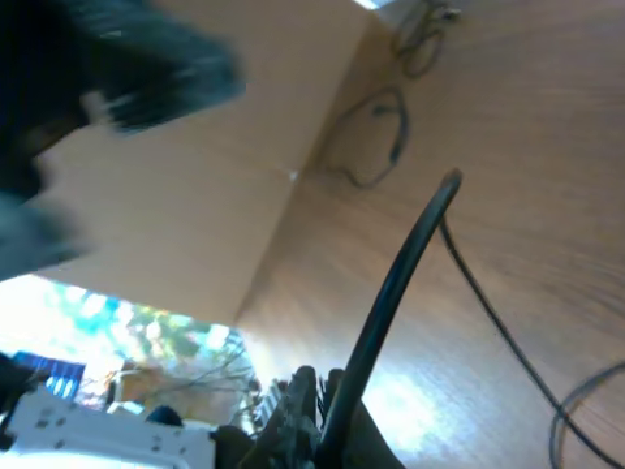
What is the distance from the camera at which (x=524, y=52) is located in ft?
1.581

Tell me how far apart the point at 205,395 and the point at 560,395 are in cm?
258.9

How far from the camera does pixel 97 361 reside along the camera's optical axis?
2417 mm

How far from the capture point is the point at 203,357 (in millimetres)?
2661

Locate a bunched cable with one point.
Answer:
(419, 31)

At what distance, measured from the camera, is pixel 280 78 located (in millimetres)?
930

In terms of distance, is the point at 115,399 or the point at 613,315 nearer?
the point at 613,315

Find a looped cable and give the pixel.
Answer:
(401,128)

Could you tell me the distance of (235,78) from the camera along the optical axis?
14.3 centimetres

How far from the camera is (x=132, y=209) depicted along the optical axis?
89.9 cm

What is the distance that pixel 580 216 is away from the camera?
35.4 centimetres

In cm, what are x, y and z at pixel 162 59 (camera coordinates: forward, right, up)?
(14.5, -5.1, 6.0)

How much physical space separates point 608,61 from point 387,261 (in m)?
0.327

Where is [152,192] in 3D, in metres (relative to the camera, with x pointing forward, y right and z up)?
(0.905, -0.337, 0.090)

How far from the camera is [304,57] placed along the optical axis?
3.063 ft

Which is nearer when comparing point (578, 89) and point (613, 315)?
point (613, 315)

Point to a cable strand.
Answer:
(401, 282)

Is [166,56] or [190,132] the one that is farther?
[190,132]

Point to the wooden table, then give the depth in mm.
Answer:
(590, 155), 365 mm

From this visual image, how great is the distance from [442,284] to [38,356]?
2582mm

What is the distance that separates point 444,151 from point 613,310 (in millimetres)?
299
